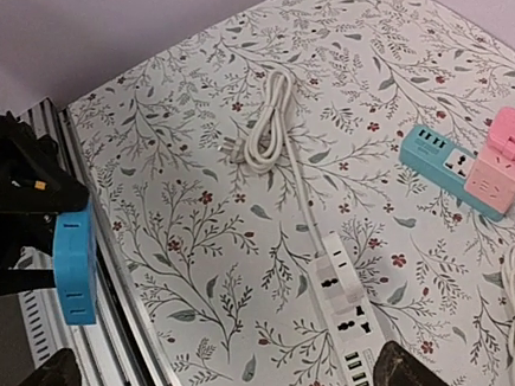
[request] Without moving the gripper, would the blue power strip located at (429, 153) need to be moved left to get in line with it? True or false?
[reply] true
[request] If the gripper's fingertips can travel only 1.7 in, is the blue socket block located at (73, 248) within reach? True or false?
[reply] false
[request] What is the depth of the blue power strip relative to the blue socket block located at (73, 248), as seen from the camera: closer or farther?
[reply] farther
[request] With respect to the picture, does the blue power strip head down or up to reach the blue socket block located at (73, 248)?
[reply] down
